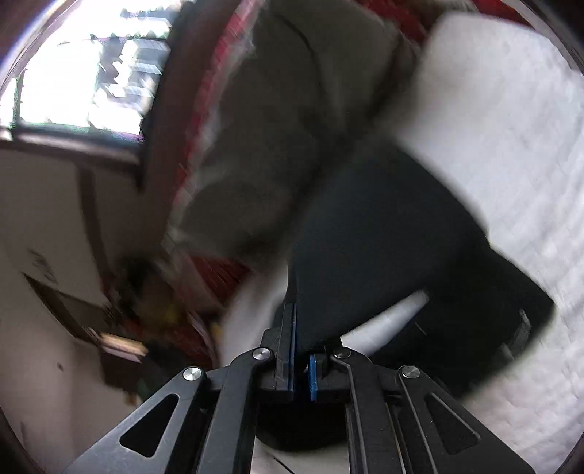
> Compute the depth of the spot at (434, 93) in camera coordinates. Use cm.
19.7 cm
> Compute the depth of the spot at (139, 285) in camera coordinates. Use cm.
96.9 cm
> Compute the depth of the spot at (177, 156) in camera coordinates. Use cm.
68.5 cm
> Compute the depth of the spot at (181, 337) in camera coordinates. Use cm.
99.0 cm
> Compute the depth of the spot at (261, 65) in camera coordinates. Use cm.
24.4 cm
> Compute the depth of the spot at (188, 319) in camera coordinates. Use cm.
100.2 cm
